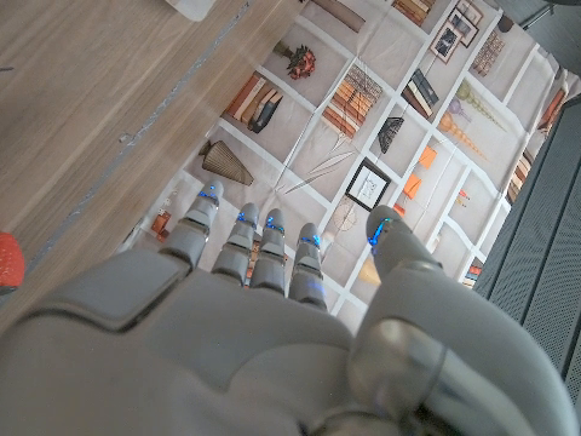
Between the surface at (39, 245) and the surface at (292, 96), which is further from where the shot was taken? Return JSON. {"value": "surface at (292, 96)"}
Between the surface at (470, 19) and the surface at (569, 360), which is further from where the shot was taken? Return JSON. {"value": "surface at (569, 360)"}
Between the surface at (56, 41) and the surface at (184, 206), which is further from where the shot was taken? Return JSON. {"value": "surface at (184, 206)"}
What's the length of the vector from the surface at (577, 337) to the surface at (569, 360) (millimeters)? Return JSON. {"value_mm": 98}
